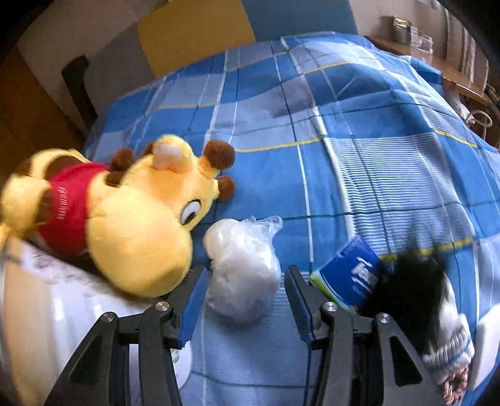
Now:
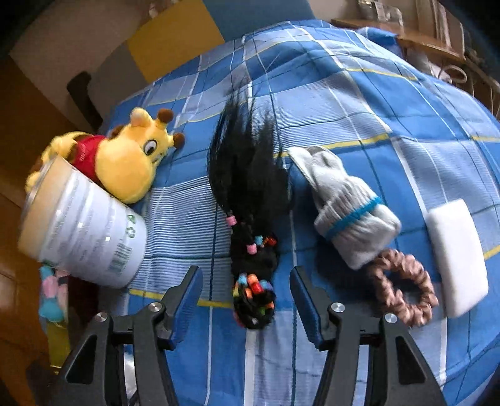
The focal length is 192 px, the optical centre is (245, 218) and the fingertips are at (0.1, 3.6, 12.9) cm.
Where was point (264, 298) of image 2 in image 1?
out of view
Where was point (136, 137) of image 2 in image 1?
[165, 194]
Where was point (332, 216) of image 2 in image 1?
[443, 359]
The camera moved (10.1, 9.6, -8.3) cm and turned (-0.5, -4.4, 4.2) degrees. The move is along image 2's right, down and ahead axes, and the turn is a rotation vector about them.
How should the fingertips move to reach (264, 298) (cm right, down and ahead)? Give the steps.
Same point in image 1: out of view, so can't triangulate
Depth ~ 12.1 cm
Right of the camera ~ 1.2 cm
Down from the camera ~ 5.4 cm
From the fingertips = (right, down, depth) - fingertips = (1.2, 5.4, 12.1) - (0.1, 3.6, 12.9) = (1.1, 1.8, -0.8) cm
Is that point where the fingertips would close? maybe
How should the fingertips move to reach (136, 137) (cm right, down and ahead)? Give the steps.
Same point in image 1: (165, 194)
Lens distortion: too large to triangulate
Depth ~ 21.4 cm
Right of the camera ~ -14.9 cm
Down from the camera ~ -11.0 cm
From the fingertips = (right, down, depth) - fingertips = (-14.9, -11.0, 21.4) - (0.1, 3.6, 12.9) = (-15.0, -14.6, 8.5) cm
Is that point where the fingertips would close? no
